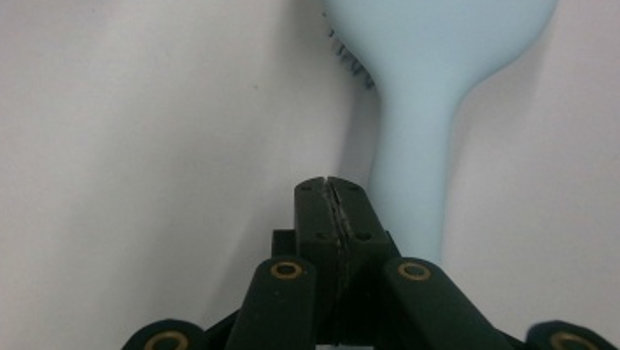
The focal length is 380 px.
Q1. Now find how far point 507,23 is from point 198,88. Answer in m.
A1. 0.11 m.

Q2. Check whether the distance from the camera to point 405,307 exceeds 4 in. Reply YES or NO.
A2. NO.

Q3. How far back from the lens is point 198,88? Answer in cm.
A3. 15 cm.

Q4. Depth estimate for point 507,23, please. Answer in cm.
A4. 11 cm.

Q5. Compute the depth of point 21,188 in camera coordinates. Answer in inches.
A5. 6 in.

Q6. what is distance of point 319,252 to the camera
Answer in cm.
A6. 8 cm.

